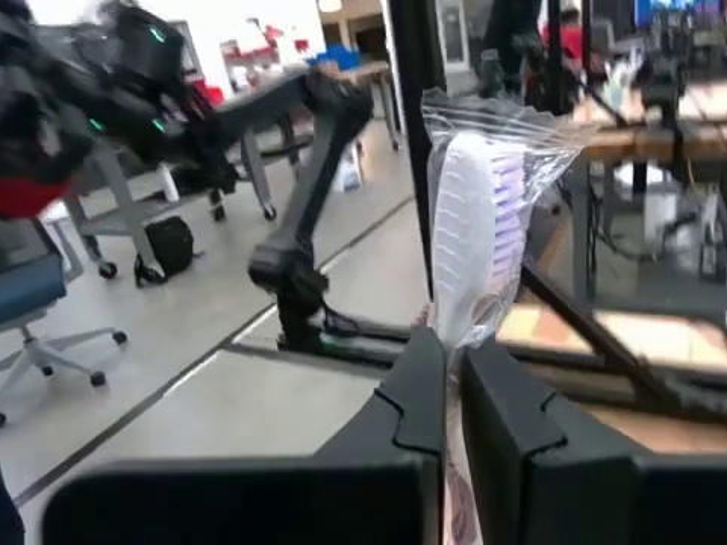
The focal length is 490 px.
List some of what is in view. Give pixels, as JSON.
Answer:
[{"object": "wrapped toothbrush", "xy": [464, 199]}]

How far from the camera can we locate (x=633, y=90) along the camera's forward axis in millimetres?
1849

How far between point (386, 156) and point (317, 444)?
4079 millimetres

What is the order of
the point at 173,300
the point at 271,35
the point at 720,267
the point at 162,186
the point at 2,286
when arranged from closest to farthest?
the point at 720,267
the point at 2,286
the point at 173,300
the point at 162,186
the point at 271,35

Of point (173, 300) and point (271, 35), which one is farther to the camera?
point (271, 35)

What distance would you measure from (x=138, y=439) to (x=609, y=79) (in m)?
2.341

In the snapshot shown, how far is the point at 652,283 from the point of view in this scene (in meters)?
1.792

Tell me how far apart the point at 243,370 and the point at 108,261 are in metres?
2.035

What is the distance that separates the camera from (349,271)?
2.979 meters

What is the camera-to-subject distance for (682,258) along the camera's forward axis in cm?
193.6

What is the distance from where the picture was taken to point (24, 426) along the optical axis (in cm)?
219.8

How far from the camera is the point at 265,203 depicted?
4.138m

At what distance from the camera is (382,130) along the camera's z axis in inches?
222.71

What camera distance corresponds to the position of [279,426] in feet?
6.099

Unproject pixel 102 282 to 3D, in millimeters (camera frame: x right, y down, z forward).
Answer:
(-1823, 67, 3615)

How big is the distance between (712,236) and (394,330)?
2033mm

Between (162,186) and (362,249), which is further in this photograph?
(162,186)

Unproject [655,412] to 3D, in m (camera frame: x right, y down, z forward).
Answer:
(0.291, 0.140, 0.464)
